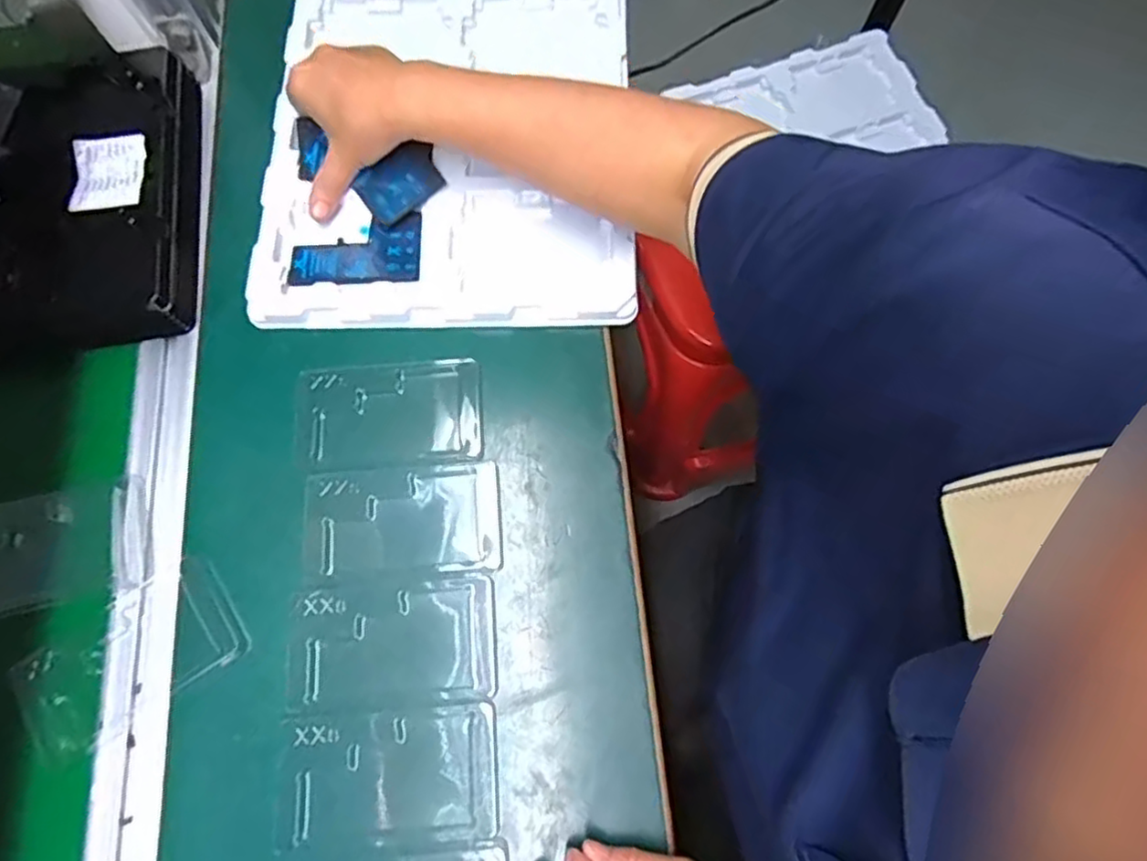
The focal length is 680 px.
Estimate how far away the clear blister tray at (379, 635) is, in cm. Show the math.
Edge pixels: (288, 652), (494, 635)
Physical span ≈ 13.0 cm
Span in the image = √((494 - 288)² + (652 - 635)²) = 207 px
Distance from the camera = focal length × physical span / span in the image = 680 × 13.0 / 207 = 42.7 cm
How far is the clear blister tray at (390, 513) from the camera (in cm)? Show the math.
Edge pixels: (304, 528), (500, 515)
Physical span ≈ 13.1 cm
Span in the image = √((500 - 304)² + (528 - 515)²) = 196 px
Distance from the camera = focal length × physical span / span in the image = 680 × 13.1 / 196 = 45.4 cm
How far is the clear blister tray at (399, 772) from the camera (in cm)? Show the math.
Edge pixels: (277, 782), (496, 782)
Physical span ≈ 13.0 cm
Span in the image = 496 - 277 = 219 px
Distance from the camera = focal length × physical span / span in the image = 680 × 13.0 / 219 = 40.4 cm
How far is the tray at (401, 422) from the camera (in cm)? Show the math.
Edge pixels: (297, 425), (482, 410)
Physical span ≈ 13.0 cm
Span in the image = √((482 - 297)² + (425 - 410)²) = 186 px
Distance from the camera = focal length × physical span / span in the image = 680 × 13.0 / 186 = 47.5 cm
